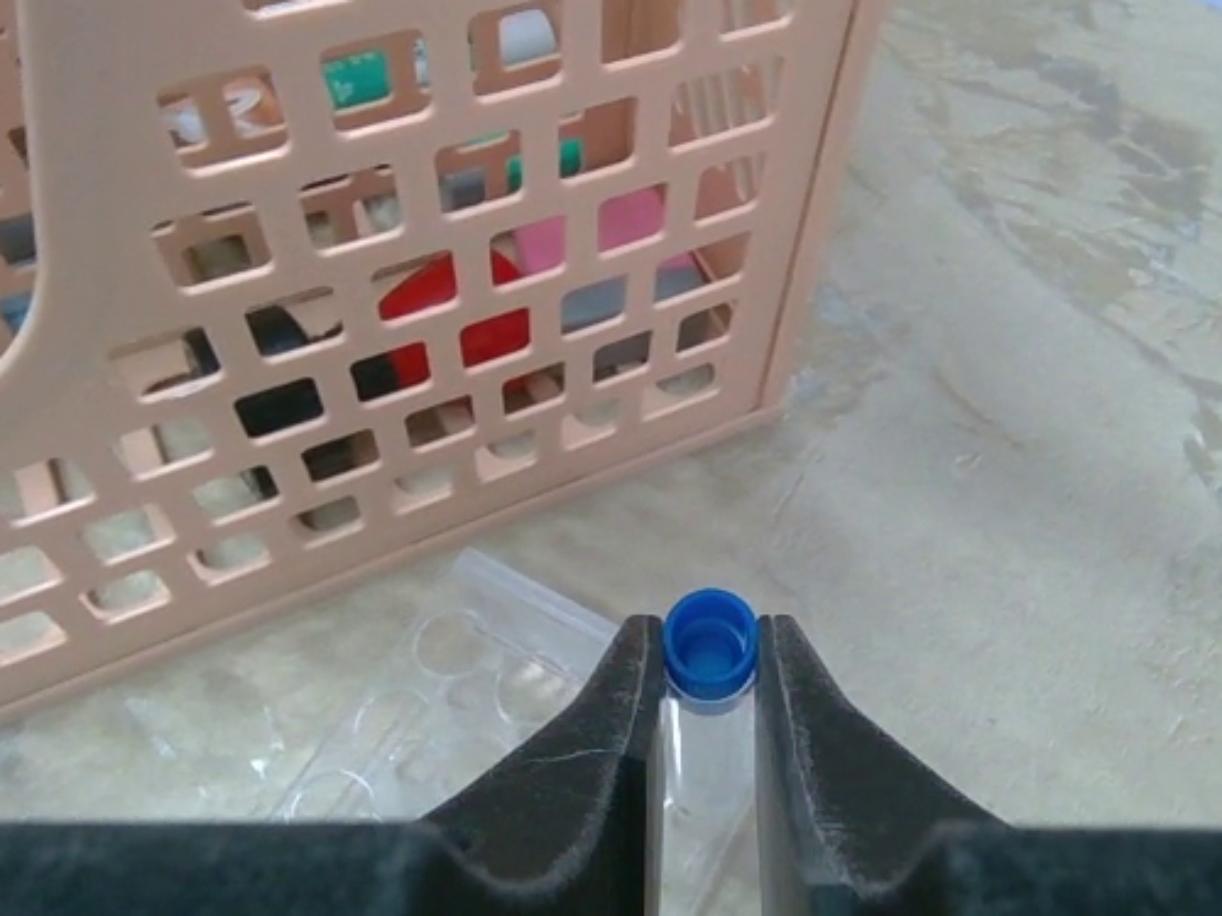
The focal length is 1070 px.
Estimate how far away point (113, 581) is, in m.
0.20
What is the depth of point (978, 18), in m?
0.39
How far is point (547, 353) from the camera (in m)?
0.21
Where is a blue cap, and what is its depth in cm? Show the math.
Pixel: (713, 633)
Opposite edges: (711, 589), (711, 701)
Size in pixels = 701 − 589 = 112 px
Real size ≈ 1.4 cm
Depth = focal length × real size ÷ size in pixels = 1070 × 1.4 ÷ 112 = 13.4 cm
